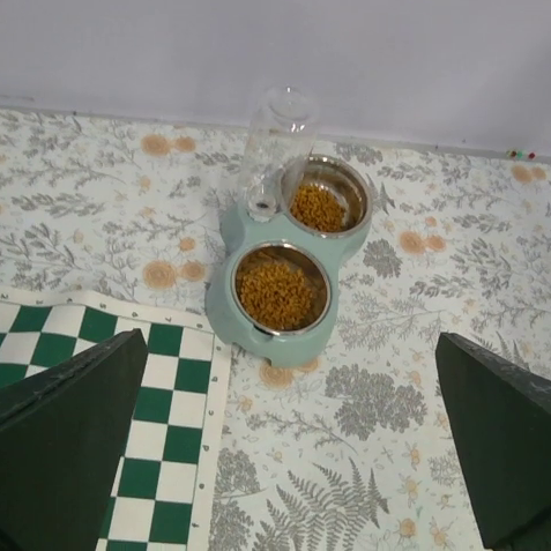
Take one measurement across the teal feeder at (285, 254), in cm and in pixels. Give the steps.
Actual size ≈ 16.3 cm
Edges: (221, 231), (338, 274)
Apparent size = √((338 - 221)² + (274 - 231)²) = 125 px
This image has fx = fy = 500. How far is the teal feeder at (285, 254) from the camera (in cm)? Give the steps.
Distance = focal length × actual size / apparent size = 500 × 16.3 / 125 = 65.2 cm
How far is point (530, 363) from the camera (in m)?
0.68
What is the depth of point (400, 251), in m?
0.71
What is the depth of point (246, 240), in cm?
59.8
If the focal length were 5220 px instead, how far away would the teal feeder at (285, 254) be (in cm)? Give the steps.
Distance = focal length × actual size / apparent size = 5220 × 16.3 / 125 = 680.7 cm
